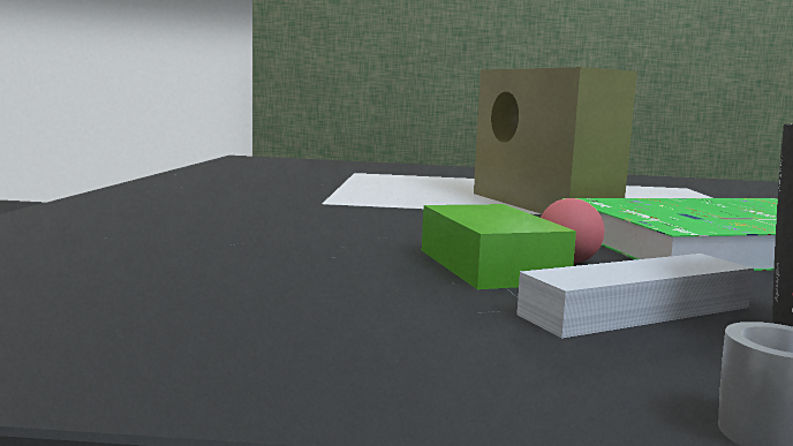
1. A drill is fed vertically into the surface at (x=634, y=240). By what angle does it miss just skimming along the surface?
0 deg
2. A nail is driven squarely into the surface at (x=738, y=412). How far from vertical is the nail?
87 deg
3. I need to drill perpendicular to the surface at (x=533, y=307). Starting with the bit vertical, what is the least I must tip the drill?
90 deg
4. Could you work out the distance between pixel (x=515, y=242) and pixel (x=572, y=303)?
8cm
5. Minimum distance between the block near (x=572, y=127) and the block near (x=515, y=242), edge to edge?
13cm
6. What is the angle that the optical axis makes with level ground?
11 deg
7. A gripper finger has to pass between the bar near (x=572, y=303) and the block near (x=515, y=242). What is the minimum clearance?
3cm
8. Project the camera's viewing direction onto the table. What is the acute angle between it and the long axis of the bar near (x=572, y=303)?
64 deg
